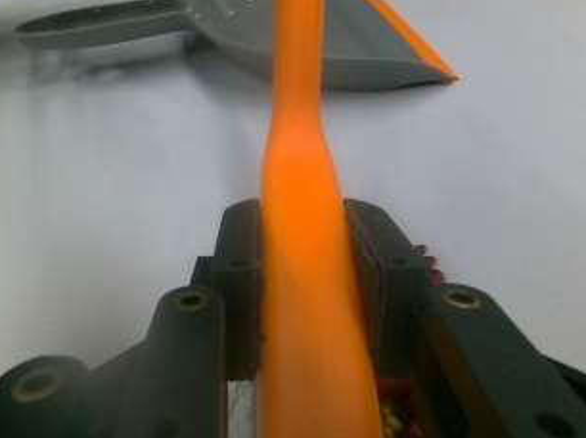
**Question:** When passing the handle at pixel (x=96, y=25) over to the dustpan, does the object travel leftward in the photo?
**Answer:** no

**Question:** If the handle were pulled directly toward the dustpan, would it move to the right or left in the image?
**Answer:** right

